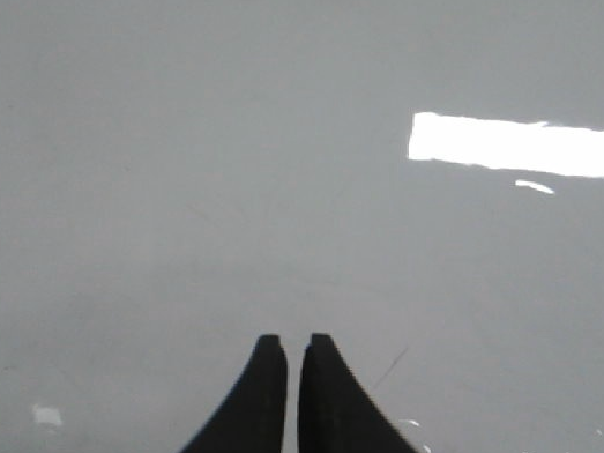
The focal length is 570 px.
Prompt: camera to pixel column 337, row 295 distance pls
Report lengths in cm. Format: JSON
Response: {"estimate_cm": 20.4}

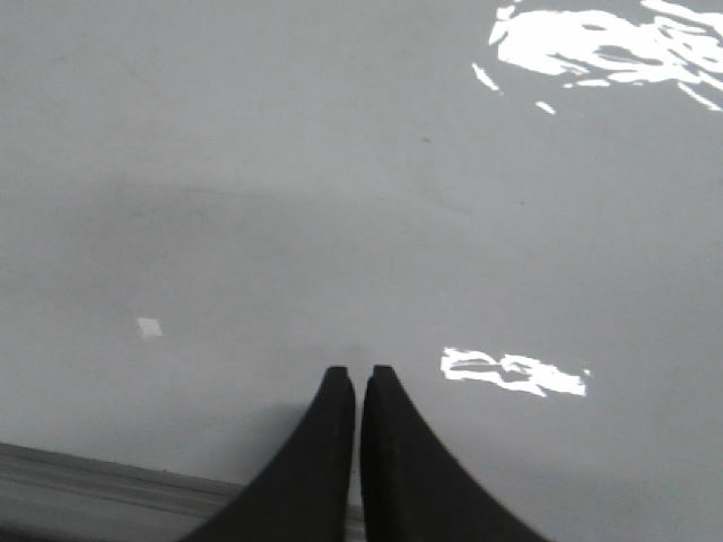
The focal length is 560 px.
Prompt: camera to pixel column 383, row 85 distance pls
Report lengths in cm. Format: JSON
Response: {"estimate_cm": 15.6}

